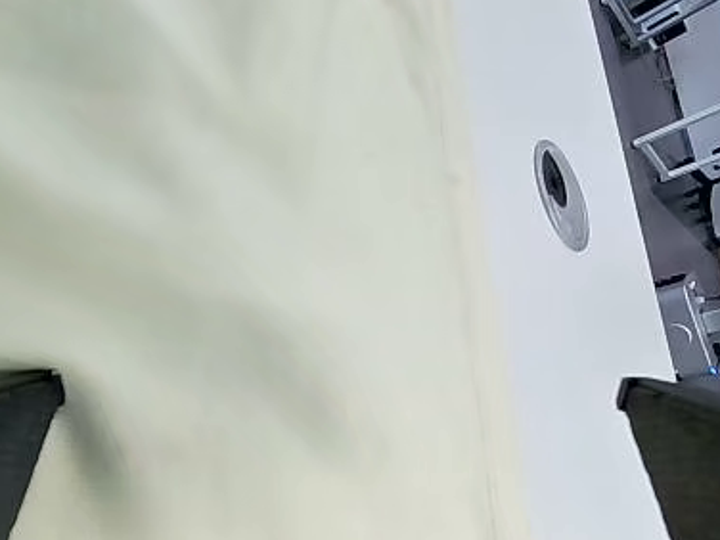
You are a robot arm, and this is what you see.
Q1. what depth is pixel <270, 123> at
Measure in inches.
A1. That's 5.9 in.

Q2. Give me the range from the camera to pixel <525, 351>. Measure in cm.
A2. Looks like 23.1 cm.

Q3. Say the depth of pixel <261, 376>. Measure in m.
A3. Its depth is about 0.122 m.

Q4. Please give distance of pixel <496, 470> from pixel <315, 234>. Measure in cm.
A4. The distance is about 10.3 cm.

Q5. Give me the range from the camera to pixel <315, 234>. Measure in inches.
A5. Its depth is about 5.9 in.

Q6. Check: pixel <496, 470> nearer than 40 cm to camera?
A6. yes

